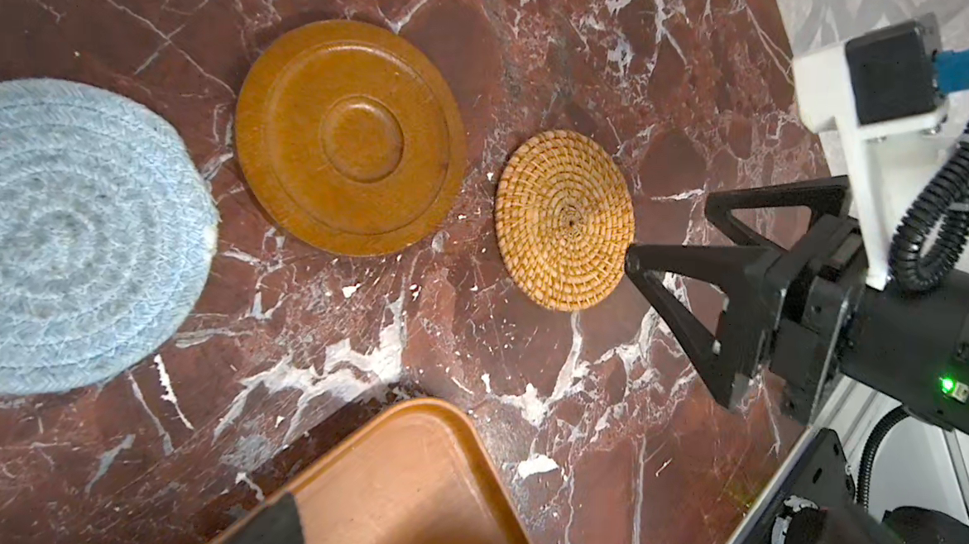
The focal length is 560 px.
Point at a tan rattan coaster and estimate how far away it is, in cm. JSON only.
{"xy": [565, 215], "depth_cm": 34.8}
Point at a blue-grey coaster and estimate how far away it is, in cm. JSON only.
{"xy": [25, 232], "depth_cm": 20.3}
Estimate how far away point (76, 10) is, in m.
0.22
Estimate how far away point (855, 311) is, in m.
0.22
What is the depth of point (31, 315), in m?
0.20
